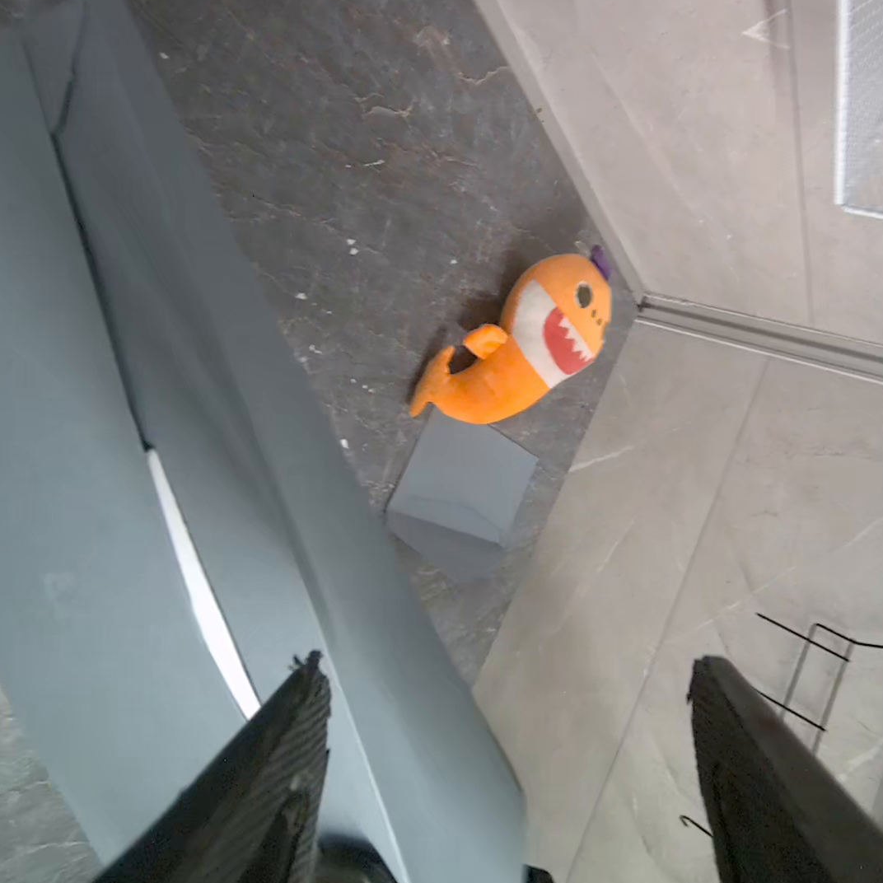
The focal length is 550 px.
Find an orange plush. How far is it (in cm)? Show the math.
Position in the image: (543, 343)
Endpoints: (452, 416), (604, 273)
Apparent size = sqrt((604 - 452)^2 + (416 - 273)^2) = 209 px
Real size: about 19.7 cm
Distance from the camera = focal length * real size / apparent size = 550 * 19.7 / 209 = 51.8 cm
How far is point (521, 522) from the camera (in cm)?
71.7
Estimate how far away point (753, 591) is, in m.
0.694
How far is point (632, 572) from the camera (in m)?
0.774
